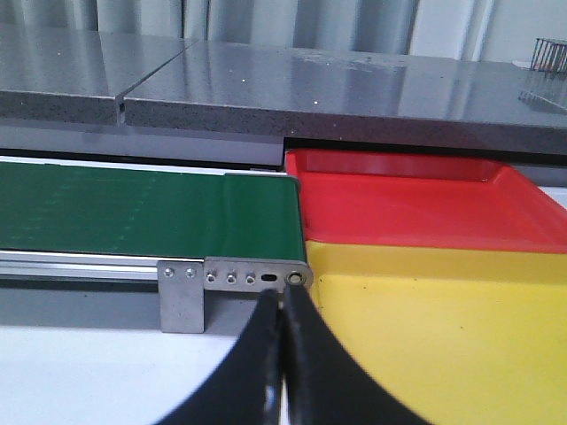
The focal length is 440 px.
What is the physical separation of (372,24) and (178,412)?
1.219 metres

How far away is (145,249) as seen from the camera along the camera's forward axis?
32.5 centimetres

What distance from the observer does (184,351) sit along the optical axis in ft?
1.085

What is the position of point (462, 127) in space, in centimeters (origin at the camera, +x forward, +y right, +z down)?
(59.7, 24.7, -10.2)

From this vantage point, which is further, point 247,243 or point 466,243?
point 466,243

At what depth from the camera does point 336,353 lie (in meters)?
0.080

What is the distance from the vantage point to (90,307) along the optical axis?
0.366 m

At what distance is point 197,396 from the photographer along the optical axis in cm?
6.8

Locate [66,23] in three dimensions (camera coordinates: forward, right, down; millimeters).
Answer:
(1128, -550, -458)

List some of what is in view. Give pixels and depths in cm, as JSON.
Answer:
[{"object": "yellow tray", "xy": [434, 336], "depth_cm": 35.6}, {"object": "belt end bracket", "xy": [184, 297], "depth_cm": 33.0}, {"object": "red tray", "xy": [407, 208], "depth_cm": 55.5}]

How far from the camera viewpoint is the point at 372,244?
418mm

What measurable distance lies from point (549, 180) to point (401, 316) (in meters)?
0.428

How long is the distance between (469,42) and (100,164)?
97.4 cm

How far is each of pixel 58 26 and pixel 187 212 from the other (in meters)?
1.009

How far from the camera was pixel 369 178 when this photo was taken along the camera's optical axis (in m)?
0.632

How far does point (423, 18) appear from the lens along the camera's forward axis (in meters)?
1.123

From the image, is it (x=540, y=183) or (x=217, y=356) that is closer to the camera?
(x=217, y=356)

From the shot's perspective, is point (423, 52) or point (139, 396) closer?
point (139, 396)
